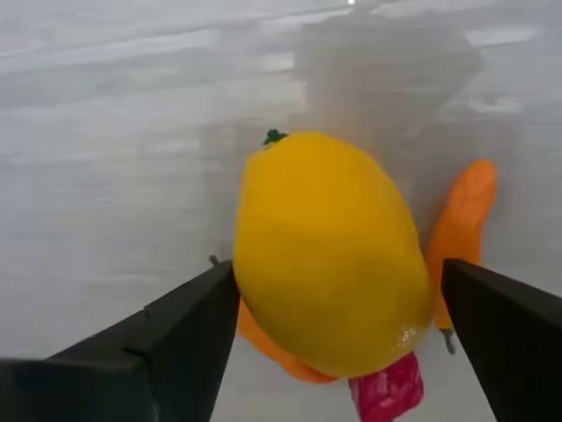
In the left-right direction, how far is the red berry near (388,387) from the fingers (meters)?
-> Right by 0.017 meters.
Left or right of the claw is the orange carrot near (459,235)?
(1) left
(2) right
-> 2
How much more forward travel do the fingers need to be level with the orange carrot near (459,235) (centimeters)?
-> 1.0 centimeters.
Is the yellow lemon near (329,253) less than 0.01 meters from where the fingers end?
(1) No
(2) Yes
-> 1
